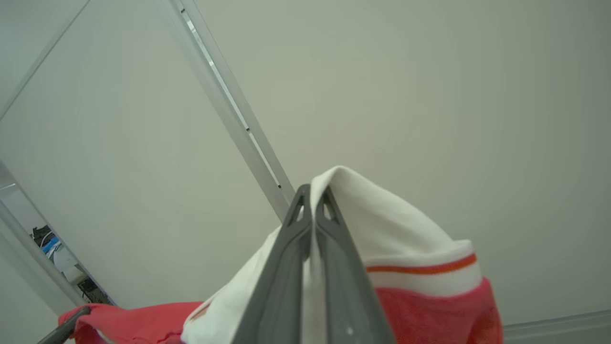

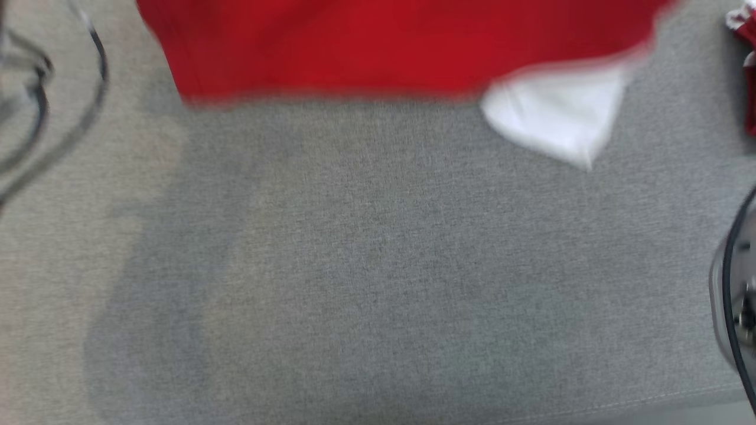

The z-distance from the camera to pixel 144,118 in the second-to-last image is 63.5 cm.
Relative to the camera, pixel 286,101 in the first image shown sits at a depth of 51.5 cm.
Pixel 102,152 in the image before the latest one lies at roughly 72.6 cm from the camera.
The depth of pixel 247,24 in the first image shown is 47.9 cm.
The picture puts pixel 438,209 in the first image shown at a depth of 51.2 cm.
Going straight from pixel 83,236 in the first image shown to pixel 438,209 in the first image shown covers 128.3 cm.
